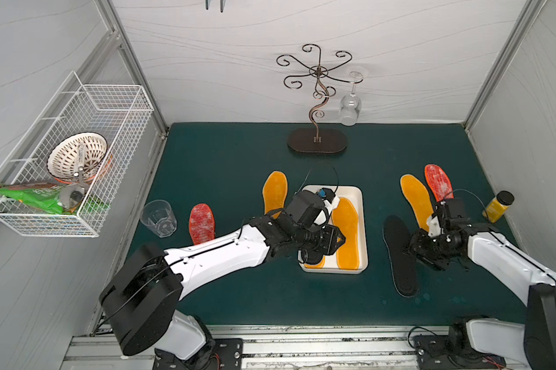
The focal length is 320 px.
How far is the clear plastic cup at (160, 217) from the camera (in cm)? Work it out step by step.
Edges: (144, 204), (176, 230)
Physical size ≈ 12.2 cm
Size in pixels = sqrt((176 - 144)^2 + (230 - 204)^2) = 41 px
Distance from the camera = focal length * physical size / size in pixels = 320 * 12.2 / 41 = 95.2 cm
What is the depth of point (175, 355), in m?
0.604
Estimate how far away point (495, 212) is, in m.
0.945
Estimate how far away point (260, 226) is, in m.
0.617
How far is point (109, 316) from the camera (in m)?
0.443
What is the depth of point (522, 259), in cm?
53.2
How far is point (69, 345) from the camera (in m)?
0.768
